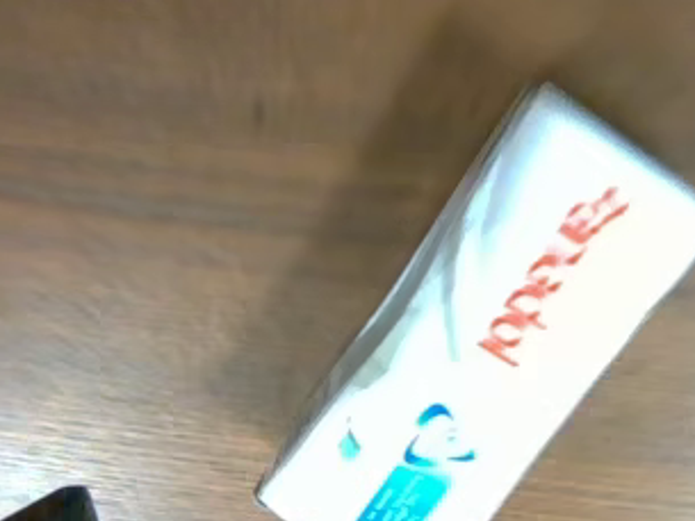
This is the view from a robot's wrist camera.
Can you tell how far the point at x=650, y=139 is from the camera?
0.175 meters
Checking: how far is the point at x=336, y=67 from my camera right now?
0.184 meters
Check whether the distance from the camera to the point at x=454, y=265 is below 0.2 meters.
Yes
Now find how far the point at x=276, y=490 is from the point at x=69, y=362.
0.073 meters
How far is the point at x=33, y=517 from where the picture was taken?
0.089 meters
For this image, determine the depth of the point at x=559, y=392.
0.164 meters
